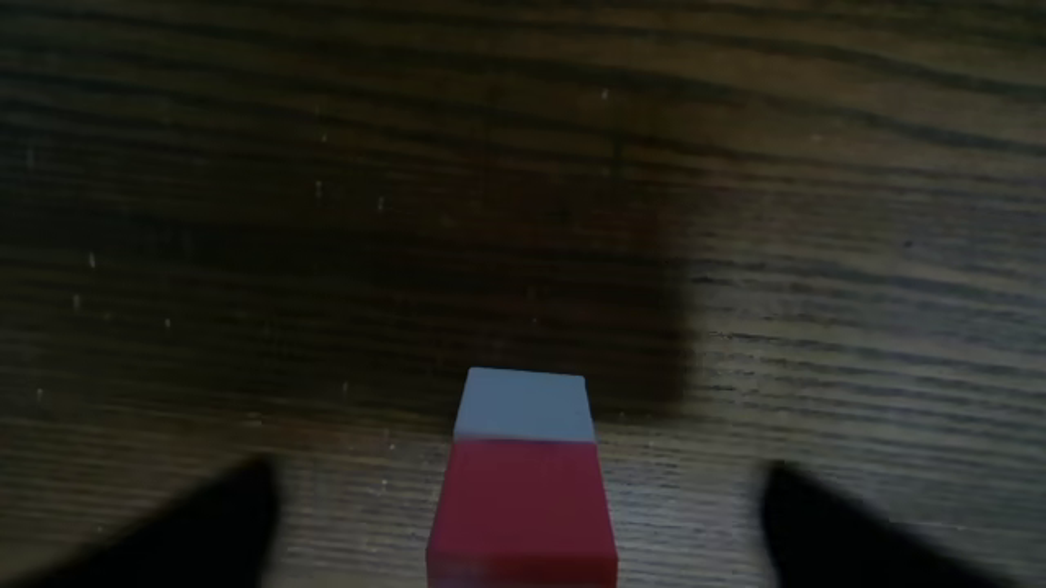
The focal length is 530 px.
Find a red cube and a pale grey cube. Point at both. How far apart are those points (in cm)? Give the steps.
Red cube: pixel (523, 531), depth ≈ 7.3 cm
Pale grey cube: pixel (523, 405), depth ≈ 10.5 cm
Gap across the image ≈ 1.1 cm
Depth gap = 10.5 − 7.3 = 3.2 cm
Distance = √(gap across the image² + depth gap²) = √(1.1² + 3.2²) = 3.4 cm
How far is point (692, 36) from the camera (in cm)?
9.8
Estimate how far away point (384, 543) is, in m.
0.134
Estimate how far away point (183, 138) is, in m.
0.107
